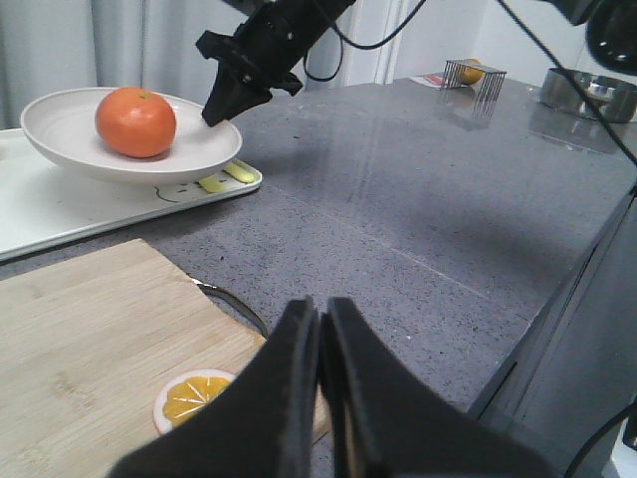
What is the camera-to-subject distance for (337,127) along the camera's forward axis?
870mm

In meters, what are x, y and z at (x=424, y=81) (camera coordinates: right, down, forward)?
(0.293, -0.378, 1.364)

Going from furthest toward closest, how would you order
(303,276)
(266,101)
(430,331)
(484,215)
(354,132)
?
(354,132)
(484,215)
(266,101)
(303,276)
(430,331)

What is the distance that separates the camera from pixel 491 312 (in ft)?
1.465

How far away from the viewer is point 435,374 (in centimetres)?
36.4

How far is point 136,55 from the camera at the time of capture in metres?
0.740

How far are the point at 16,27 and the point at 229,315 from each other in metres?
0.508

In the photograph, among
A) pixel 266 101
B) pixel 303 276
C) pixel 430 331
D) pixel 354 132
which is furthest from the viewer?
pixel 354 132

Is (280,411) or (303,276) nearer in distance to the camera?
(280,411)

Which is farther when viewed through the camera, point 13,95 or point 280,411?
point 13,95

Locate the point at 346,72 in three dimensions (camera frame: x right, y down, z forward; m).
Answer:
(0.066, -0.346, 1.170)

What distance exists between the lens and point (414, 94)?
1216 mm

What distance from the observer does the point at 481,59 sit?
155.0 cm

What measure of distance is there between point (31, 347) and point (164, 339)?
8.1cm

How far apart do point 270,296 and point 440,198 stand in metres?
0.331

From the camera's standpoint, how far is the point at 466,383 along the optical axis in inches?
14.26

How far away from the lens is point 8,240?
1.408 feet

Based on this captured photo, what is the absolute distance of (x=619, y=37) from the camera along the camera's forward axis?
14.16 inches

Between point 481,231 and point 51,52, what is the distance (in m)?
0.603

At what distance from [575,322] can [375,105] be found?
630 millimetres

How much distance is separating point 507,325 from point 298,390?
39.9cm

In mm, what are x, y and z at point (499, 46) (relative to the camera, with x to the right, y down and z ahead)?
(548, -520, 1498)

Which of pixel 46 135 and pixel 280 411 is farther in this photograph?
pixel 46 135
